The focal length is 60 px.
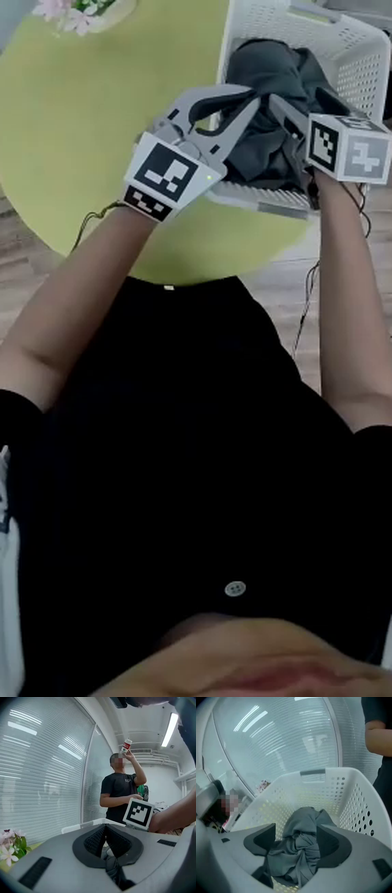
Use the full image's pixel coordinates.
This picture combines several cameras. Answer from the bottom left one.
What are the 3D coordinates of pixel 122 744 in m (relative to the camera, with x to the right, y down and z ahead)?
(0.858, -1.871, 1.621)

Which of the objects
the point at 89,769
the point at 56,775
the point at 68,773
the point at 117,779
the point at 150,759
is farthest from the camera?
the point at 150,759

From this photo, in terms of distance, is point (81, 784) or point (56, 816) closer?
point (56, 816)

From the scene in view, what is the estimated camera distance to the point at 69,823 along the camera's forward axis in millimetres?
533

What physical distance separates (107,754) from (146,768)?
214.8 centimetres

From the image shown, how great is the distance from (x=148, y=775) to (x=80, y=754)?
110.62 inches

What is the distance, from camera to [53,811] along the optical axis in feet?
1.35

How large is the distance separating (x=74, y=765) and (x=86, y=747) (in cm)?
34.0

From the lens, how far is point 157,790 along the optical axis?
172.2 centimetres

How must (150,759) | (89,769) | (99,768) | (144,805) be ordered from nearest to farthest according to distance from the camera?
(144,805)
(89,769)
(99,768)
(150,759)

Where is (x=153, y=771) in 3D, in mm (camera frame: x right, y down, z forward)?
(2442, -1087, 1801)

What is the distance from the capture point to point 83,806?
0.67m

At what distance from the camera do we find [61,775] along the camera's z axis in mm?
447

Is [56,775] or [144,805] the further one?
[56,775]

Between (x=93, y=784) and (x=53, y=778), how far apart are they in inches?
19.81

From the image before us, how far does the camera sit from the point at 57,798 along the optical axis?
441 millimetres

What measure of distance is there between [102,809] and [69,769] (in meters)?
0.85

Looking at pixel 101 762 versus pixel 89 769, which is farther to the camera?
pixel 101 762

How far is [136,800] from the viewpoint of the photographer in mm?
120

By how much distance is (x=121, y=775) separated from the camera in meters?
0.61

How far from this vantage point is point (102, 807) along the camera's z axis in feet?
3.58

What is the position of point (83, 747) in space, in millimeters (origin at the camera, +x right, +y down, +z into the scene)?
(-186, -584, 593)

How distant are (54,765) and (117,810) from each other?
0.69 metres
